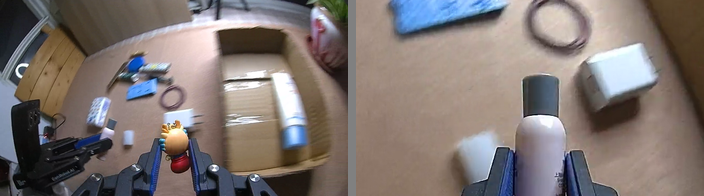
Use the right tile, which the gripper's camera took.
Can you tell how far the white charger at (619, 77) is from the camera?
approximately 21.9 cm
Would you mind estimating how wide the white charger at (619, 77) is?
approximately 3.8 cm
